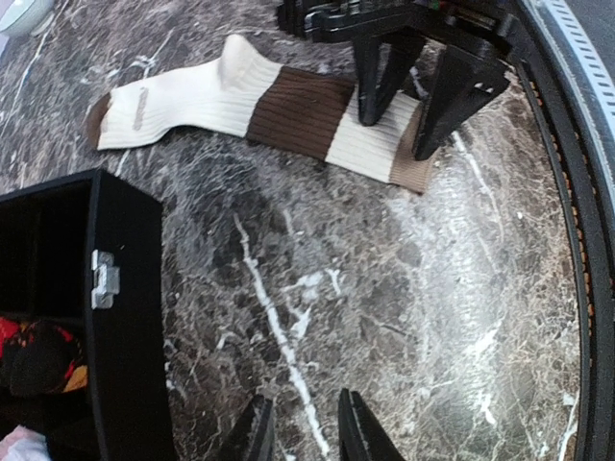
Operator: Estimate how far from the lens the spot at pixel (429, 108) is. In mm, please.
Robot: Estimated at 164 millimetres.
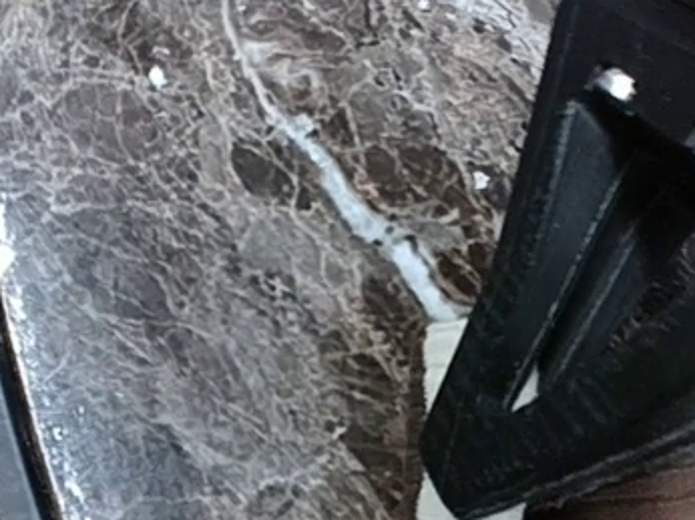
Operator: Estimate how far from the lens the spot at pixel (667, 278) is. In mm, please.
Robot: Estimated at 111 millimetres.
